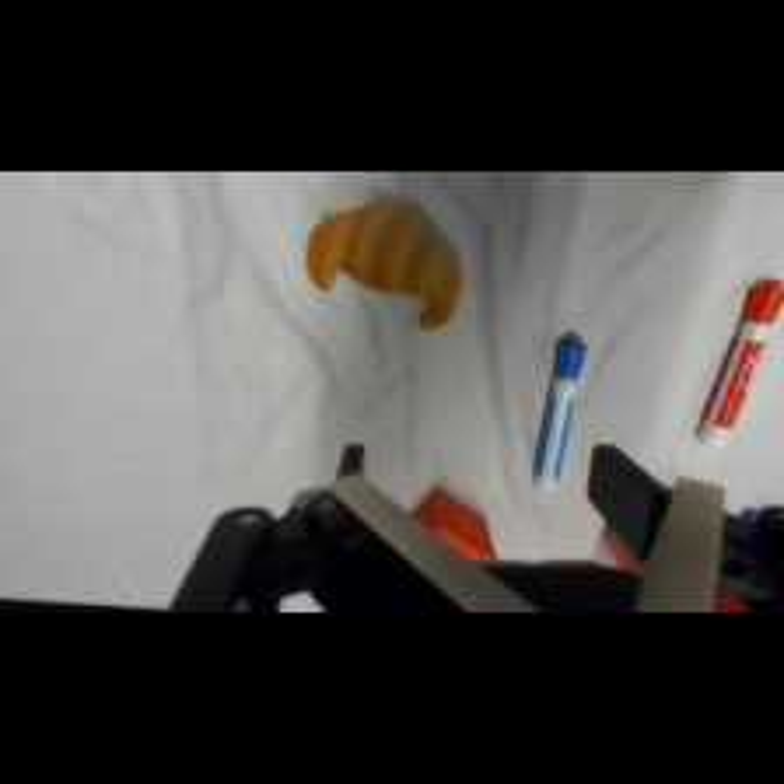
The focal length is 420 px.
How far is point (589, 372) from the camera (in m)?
0.324
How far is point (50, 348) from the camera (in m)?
0.326
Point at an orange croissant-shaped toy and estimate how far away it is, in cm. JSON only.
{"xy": [386, 246], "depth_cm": 27.1}
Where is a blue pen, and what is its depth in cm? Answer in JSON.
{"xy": [568, 358], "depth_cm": 31.2}
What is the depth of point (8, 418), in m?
0.348
